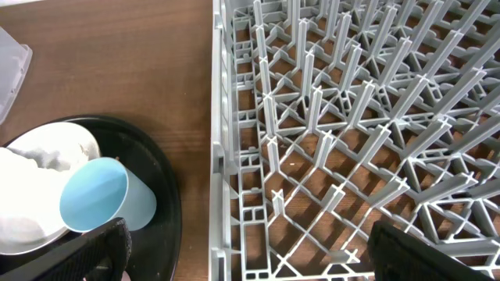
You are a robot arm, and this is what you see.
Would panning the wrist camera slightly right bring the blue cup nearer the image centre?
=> no
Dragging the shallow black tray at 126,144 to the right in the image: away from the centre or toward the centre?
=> toward the centre
